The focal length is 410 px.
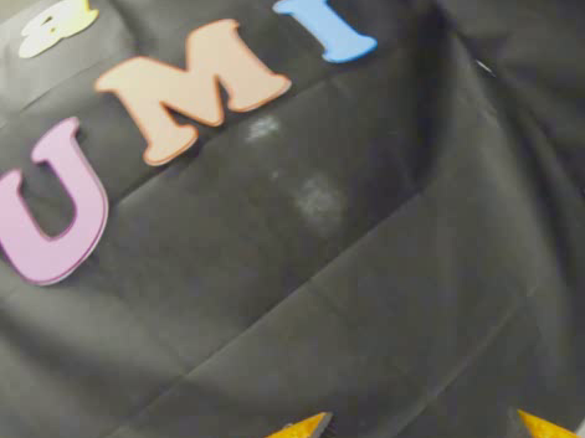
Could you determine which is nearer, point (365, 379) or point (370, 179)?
point (365, 379)

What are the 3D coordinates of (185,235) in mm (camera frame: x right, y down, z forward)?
(-188, 27, 694)

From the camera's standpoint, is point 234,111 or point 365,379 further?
point 234,111

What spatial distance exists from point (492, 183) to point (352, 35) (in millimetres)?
510

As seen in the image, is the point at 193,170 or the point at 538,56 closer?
the point at 193,170

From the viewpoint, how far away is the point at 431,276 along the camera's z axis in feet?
2.294

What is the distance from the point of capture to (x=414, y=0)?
38.74 inches

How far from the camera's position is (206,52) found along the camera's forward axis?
78.7 cm

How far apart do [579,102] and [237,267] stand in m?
0.937

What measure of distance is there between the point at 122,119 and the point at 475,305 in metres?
0.796

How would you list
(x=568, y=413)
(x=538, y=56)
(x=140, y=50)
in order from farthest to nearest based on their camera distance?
(x=538, y=56)
(x=140, y=50)
(x=568, y=413)

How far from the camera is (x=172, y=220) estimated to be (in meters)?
0.699

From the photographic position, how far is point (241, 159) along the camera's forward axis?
2.410ft

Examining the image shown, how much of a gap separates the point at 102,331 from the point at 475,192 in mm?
779

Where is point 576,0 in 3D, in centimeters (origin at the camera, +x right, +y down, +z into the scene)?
(64.8, -69.9, 72.1)

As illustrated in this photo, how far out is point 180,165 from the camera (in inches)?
28.44

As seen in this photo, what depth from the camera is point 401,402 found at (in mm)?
614

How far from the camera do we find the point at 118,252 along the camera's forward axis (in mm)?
682

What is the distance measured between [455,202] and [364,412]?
1.608 ft

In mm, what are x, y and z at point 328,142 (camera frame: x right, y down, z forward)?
(62, -167, 762)

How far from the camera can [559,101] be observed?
86.1cm

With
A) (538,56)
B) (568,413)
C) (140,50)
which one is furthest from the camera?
(538,56)

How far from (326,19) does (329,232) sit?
59.5 cm
